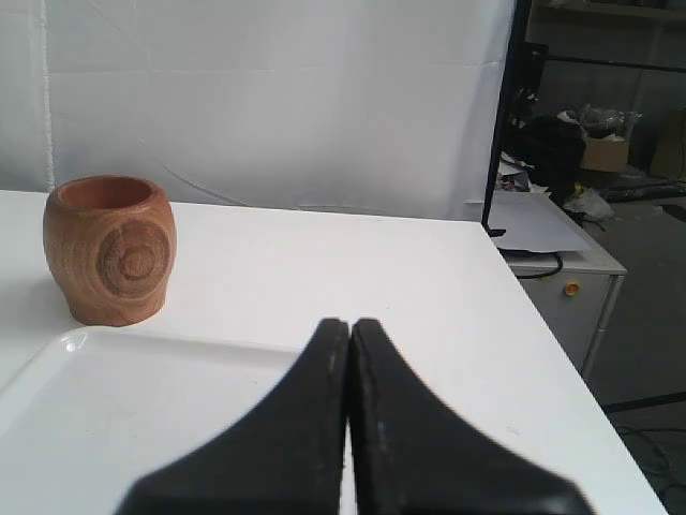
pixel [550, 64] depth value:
333.5cm.
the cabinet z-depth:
101.9cm.
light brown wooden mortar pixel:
[110, 250]
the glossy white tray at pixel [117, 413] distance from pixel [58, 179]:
52.4cm.
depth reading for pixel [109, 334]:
44.0cm.
